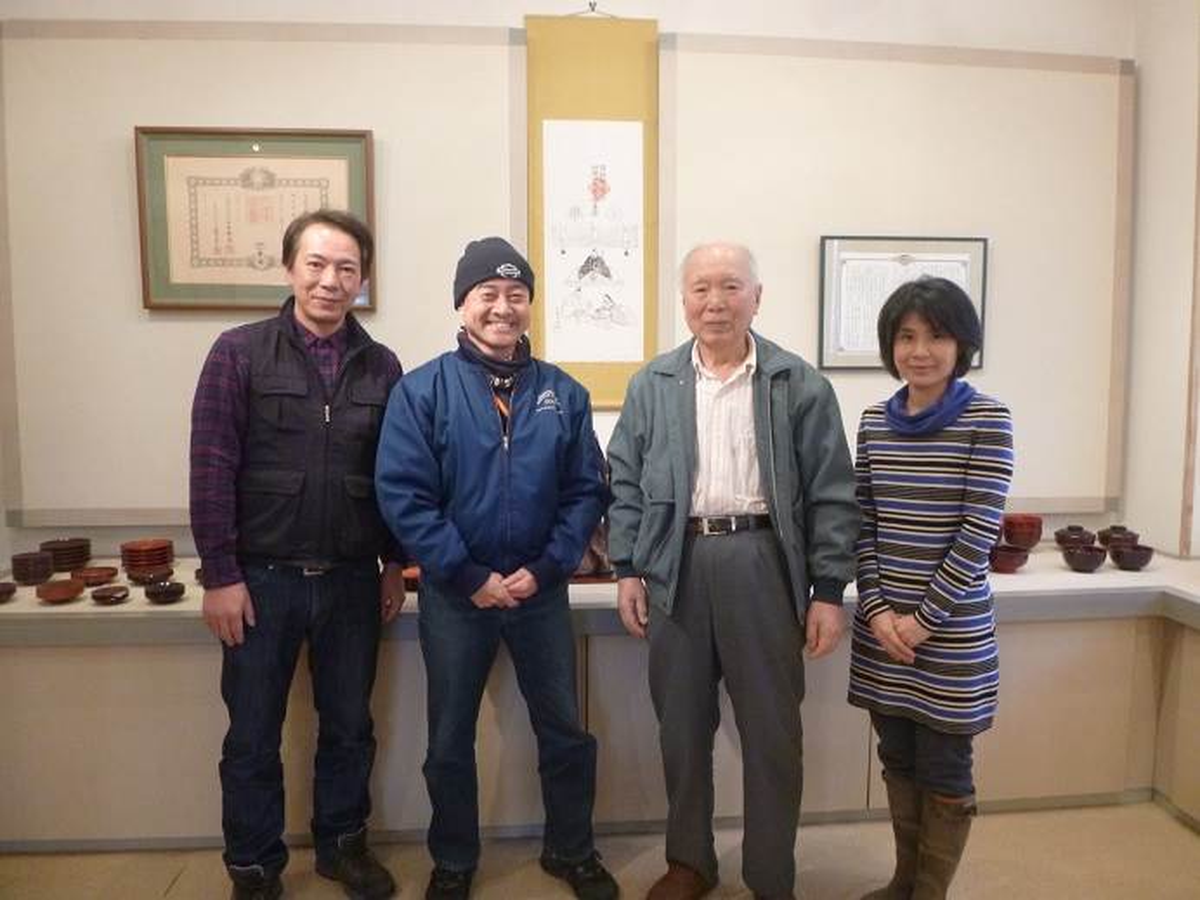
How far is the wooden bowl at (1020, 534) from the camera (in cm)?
312.6
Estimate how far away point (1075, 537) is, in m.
2.892
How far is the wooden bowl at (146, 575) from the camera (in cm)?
261.0
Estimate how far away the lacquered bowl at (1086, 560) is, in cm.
278.8
